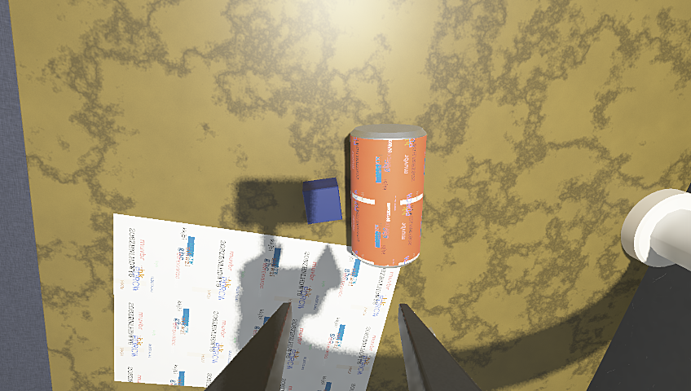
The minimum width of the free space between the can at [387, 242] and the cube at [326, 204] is 8 mm.
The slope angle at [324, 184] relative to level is 89°.
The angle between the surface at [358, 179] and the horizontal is 60°.
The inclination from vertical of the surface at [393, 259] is 90°.
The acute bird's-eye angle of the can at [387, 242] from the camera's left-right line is 89°.
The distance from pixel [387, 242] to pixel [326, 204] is 66 mm.
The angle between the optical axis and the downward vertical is 19°.
